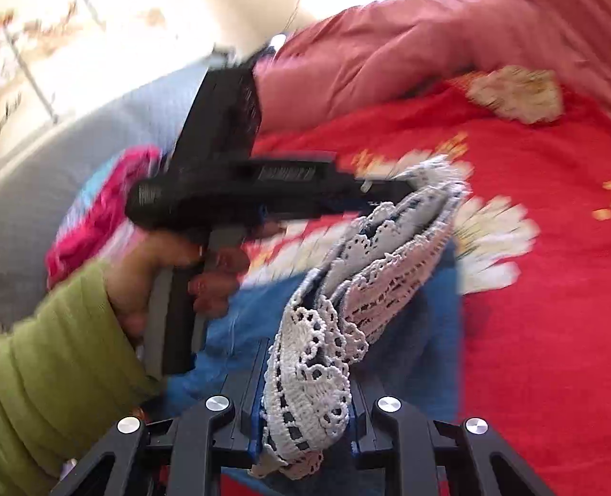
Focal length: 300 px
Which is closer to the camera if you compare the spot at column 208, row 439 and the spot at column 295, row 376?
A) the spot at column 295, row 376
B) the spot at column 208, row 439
B
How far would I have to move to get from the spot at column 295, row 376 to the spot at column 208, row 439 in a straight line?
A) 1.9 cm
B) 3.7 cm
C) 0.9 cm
B
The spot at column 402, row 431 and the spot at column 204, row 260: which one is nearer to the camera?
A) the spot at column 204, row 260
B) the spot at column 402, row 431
B
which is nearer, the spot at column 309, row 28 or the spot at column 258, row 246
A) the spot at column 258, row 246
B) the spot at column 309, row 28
A
